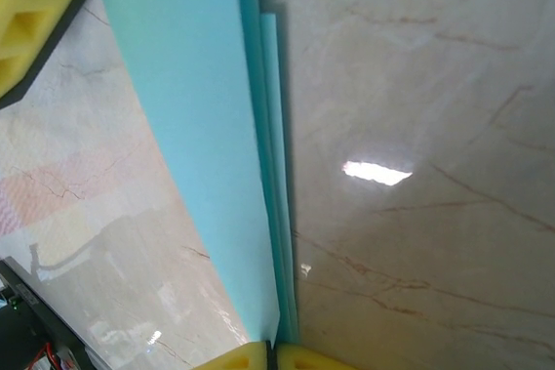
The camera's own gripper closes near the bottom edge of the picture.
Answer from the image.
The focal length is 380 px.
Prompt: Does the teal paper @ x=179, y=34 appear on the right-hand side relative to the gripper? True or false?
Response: false

